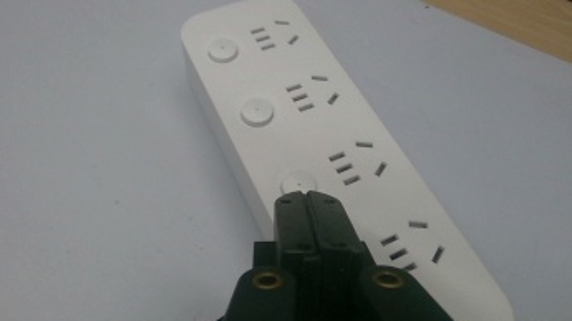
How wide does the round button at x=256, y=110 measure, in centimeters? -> around 1.4 cm
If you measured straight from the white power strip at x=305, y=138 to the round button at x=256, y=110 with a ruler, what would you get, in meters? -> around 0.026 m
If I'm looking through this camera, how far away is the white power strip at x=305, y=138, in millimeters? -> around 159 mm
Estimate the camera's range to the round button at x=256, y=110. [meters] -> around 0.163 m
